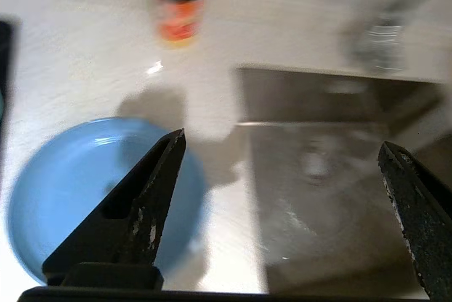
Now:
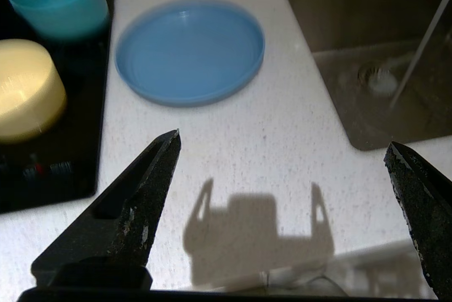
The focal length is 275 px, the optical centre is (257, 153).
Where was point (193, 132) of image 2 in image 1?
out of view
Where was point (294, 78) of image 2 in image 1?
[240, 245]
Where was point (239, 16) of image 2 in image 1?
[192, 156]
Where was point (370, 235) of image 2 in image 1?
out of view
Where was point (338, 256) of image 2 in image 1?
out of view
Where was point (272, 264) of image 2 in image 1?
out of view
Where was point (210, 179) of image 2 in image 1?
out of view
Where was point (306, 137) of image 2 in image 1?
out of view
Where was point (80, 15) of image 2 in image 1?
out of view
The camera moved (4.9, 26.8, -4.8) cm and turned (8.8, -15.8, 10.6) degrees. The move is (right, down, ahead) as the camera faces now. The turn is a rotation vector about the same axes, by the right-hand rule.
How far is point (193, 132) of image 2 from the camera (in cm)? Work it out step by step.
In image 1: out of view, so can't triangulate
Depth: about 32.8 cm
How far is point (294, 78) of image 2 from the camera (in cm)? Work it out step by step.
In image 1: (240, 245)
Lens distortion: small
Corrected for the turn = (240, 245) rotated by (-8.8, 15.8, -10.6) degrees = (341, 293)
Parallax in y = 293 - 78 = 215 px
Pixels from centre = 293 - 153 = 140 px
Depth = (focal length * move down - pixels from centre * move ahead) / parallax = (275 * 26.8 - 140 * (-4.8)) / 215 = (7370 - (-672)) / 215 = 8042 / 215 = 37.4 cm
